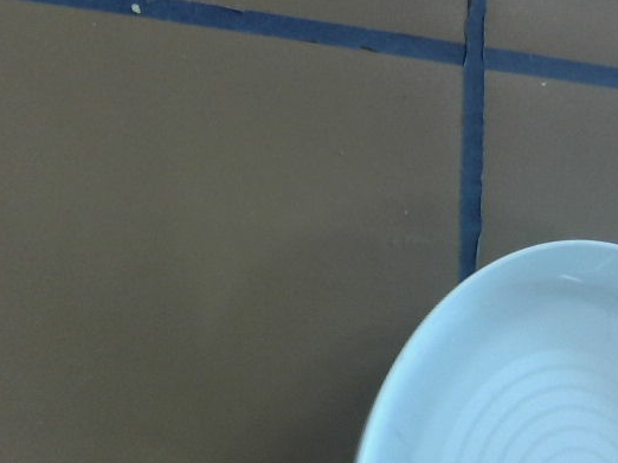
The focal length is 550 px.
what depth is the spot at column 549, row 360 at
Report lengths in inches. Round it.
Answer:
8 in
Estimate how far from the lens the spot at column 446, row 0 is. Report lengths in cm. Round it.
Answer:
24 cm
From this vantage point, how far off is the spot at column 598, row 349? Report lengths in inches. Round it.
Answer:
8 in
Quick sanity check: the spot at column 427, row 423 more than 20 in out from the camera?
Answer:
Nope
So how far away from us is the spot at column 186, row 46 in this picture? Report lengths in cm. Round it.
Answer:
22 cm
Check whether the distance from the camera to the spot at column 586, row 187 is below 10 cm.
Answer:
Nope
